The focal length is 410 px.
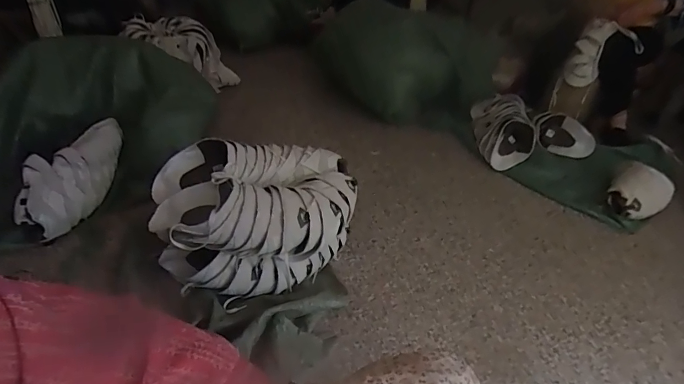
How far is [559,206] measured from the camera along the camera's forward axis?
1429mm

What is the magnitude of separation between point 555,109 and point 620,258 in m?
0.737

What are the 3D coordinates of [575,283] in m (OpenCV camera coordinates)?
(0.642, 0.253, 1.138)

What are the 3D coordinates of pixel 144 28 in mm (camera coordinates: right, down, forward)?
(-912, -755, 1911)

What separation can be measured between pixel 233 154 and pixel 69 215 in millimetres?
530

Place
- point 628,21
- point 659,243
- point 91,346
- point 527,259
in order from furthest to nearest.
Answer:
point 628,21, point 659,243, point 527,259, point 91,346

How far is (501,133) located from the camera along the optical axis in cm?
162.3

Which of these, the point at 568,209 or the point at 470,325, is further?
the point at 568,209

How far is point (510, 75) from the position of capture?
6.873 ft

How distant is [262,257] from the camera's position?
939 mm

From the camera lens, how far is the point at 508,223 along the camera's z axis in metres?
1.334

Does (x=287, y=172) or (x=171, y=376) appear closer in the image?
(x=171, y=376)

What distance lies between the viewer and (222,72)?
1979 millimetres

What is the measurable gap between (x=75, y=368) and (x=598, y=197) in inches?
63.86

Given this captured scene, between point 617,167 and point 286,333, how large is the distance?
1399 mm

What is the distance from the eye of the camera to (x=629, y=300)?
1.113 metres

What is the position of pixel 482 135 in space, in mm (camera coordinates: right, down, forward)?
(575, -230, 1698)

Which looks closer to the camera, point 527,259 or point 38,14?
point 527,259

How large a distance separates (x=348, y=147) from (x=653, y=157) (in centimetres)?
128.9

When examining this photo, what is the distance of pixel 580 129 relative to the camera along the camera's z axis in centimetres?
175.2

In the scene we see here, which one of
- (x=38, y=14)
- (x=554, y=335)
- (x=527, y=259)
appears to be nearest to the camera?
(x=554, y=335)

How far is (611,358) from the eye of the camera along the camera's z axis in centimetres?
96.2

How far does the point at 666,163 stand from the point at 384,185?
125.0cm
